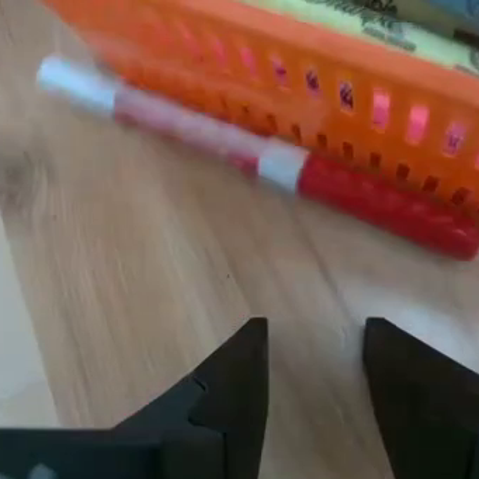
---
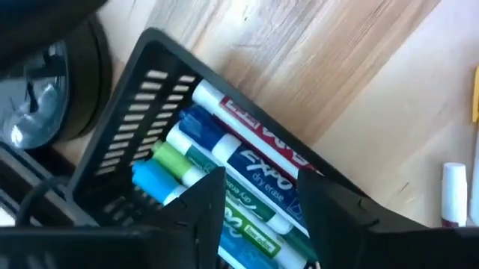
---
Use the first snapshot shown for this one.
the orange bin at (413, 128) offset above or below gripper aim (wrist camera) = Up: 0.05 m
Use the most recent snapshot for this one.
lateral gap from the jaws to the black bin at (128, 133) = Left: 0.07 m
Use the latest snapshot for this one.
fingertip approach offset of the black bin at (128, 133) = 0.03 m
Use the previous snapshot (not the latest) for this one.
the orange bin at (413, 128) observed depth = 0.08 m
